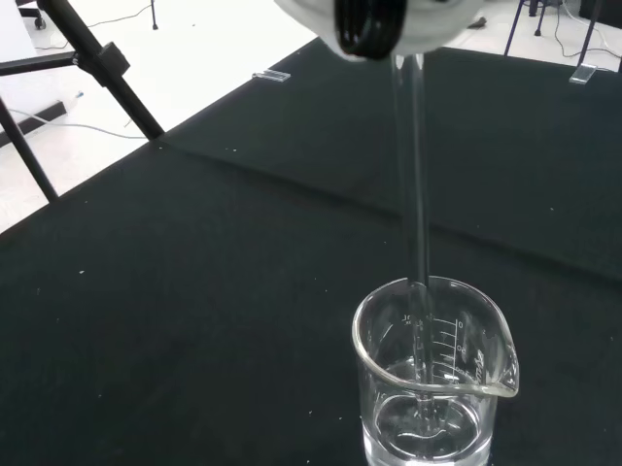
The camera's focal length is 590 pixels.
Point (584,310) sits 392 millimetres from the camera.
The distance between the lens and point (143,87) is 2618 millimetres.
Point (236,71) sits 2654 millimetres from the camera.
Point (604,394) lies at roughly 341 millimetres from the camera.
